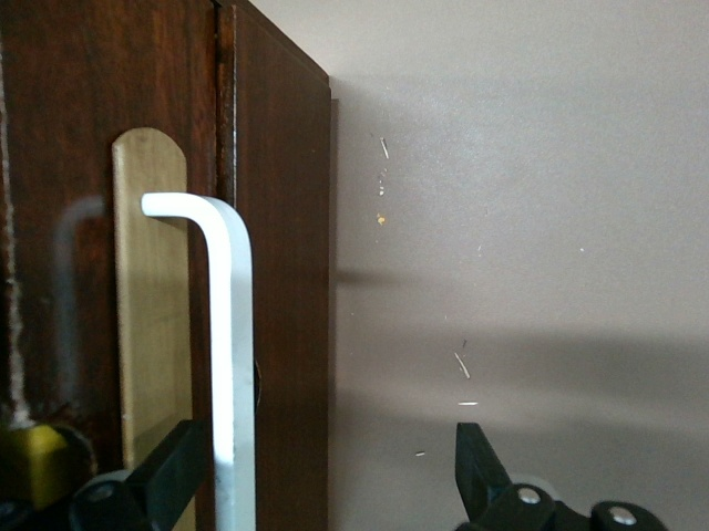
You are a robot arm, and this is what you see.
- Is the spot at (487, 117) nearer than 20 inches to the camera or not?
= Yep
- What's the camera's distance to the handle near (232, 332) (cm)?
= 13
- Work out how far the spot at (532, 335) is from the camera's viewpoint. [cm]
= 25
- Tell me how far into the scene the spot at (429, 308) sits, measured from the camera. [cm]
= 27
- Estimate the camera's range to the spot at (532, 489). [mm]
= 104
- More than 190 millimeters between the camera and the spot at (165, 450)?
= Nope
